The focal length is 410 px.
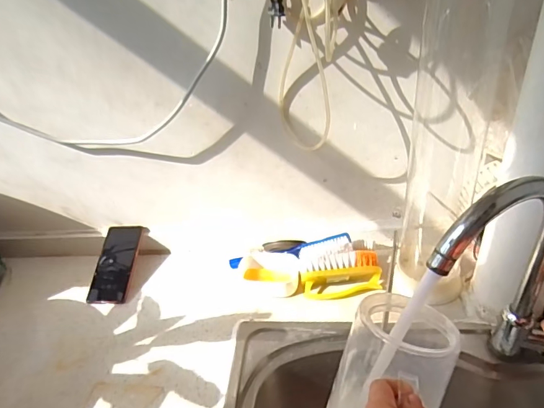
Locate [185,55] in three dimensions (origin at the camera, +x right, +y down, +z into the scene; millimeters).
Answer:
(-133, -229, 632)

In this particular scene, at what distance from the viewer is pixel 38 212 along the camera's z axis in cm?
82.4

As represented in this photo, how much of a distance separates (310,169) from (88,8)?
42.4 cm

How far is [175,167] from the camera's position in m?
0.757

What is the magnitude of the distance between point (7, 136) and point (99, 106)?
18.8cm

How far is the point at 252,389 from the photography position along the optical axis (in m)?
0.583

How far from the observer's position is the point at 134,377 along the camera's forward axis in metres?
0.614

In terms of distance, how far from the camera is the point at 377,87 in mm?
638

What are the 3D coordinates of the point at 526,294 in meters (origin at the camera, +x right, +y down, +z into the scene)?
(0.326, 0.116, 0.523)

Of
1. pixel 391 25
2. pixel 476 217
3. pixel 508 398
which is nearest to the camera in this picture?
pixel 476 217

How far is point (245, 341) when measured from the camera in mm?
644

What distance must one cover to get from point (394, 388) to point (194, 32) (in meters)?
0.536

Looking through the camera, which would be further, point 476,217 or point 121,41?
point 121,41

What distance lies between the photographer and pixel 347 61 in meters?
0.618

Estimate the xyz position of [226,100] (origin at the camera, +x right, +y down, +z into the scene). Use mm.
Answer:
(-74, -169, 670)

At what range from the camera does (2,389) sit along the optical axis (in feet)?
2.041

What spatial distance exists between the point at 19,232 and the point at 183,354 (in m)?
0.456

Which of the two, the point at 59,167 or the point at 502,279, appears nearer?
the point at 502,279

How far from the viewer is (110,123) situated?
0.709m

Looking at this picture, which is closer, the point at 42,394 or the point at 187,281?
the point at 42,394

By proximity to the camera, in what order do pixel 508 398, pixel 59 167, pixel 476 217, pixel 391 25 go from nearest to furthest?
pixel 476 217 → pixel 391 25 → pixel 508 398 → pixel 59 167

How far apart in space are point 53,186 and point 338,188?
0.538 metres

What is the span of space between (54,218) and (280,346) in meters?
0.529
